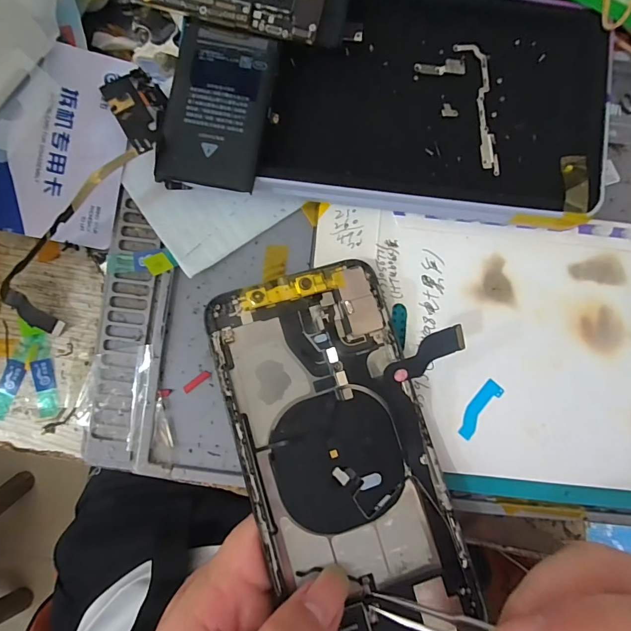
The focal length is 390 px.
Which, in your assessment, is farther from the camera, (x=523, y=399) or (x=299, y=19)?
(x=523, y=399)

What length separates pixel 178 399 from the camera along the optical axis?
17.2 cm

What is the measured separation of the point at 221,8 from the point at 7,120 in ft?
0.328

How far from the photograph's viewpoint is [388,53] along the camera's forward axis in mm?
174

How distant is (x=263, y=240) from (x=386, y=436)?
0.335ft

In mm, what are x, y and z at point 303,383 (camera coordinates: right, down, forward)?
(-6, 29, 166)

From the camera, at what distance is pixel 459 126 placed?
6.97 inches

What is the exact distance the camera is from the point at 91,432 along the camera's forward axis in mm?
168

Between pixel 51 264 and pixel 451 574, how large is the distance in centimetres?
21.9

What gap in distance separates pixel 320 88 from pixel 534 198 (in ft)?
0.346

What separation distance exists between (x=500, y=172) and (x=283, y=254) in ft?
0.343

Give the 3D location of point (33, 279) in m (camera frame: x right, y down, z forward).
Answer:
(-0.131, -0.017, 0.172)

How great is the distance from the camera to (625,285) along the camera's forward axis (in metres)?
0.187

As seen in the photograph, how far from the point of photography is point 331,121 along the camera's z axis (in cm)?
17.1

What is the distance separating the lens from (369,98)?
17.4 cm

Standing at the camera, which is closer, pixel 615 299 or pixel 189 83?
pixel 189 83

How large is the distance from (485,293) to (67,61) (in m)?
0.212

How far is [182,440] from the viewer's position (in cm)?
17.2

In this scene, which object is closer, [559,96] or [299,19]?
[299,19]

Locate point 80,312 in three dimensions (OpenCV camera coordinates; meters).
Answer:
(-0.110, -0.001, 0.174)

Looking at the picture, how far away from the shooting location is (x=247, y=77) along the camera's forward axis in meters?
0.156
